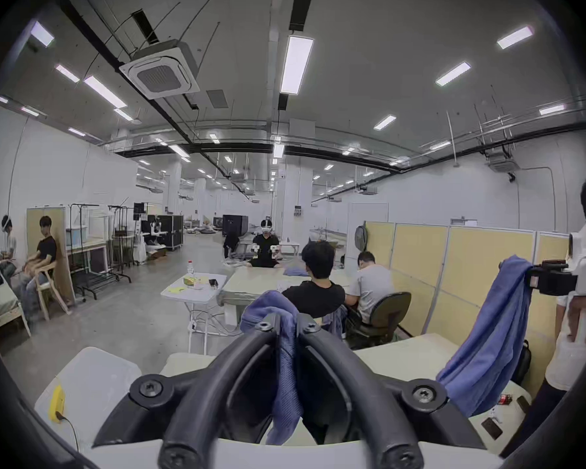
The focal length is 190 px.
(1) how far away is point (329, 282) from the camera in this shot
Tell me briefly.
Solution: In camera coordinates, point (329, 282) has a depth of 1.186m.
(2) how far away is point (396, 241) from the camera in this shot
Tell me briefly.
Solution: In camera coordinates, point (396, 241) has a depth of 2.410m.
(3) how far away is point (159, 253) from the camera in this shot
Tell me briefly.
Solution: In camera coordinates, point (159, 253) has a depth of 4.426m.
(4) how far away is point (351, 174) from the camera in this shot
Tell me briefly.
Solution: In camera coordinates, point (351, 174) has a depth of 7.760m.
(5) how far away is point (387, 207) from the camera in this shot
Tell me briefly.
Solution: In camera coordinates, point (387, 207) has a depth of 3.256m.
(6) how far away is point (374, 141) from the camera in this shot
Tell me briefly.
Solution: In camera coordinates, point (374, 141) has a depth of 6.874m.
